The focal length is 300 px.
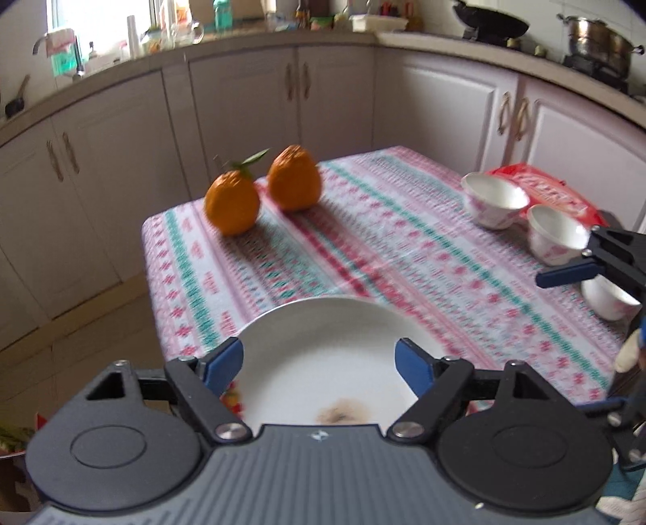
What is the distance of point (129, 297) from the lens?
101.8 centimetres

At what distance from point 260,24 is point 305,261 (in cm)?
132.4

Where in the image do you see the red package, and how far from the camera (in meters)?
(549, 194), 0.526 meters

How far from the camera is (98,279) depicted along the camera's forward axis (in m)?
0.898

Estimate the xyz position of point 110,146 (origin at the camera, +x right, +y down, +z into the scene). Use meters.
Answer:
(-0.634, -0.380, 0.691)

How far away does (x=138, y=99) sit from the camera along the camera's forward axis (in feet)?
2.172

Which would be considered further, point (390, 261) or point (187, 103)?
point (187, 103)

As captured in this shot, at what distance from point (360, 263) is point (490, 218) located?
0.687 feet

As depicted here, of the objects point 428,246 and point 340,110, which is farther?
point 340,110

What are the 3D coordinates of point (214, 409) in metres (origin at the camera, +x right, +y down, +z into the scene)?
(-0.026, 0.034, 0.066)

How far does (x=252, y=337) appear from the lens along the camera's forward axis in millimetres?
231

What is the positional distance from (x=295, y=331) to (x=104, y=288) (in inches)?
41.36

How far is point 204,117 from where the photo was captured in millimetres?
828

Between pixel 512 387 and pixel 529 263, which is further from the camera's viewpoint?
pixel 529 263

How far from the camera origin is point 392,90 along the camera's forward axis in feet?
3.418

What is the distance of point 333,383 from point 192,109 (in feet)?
3.009

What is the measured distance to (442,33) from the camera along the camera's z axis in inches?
42.34

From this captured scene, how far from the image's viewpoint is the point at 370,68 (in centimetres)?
103.4
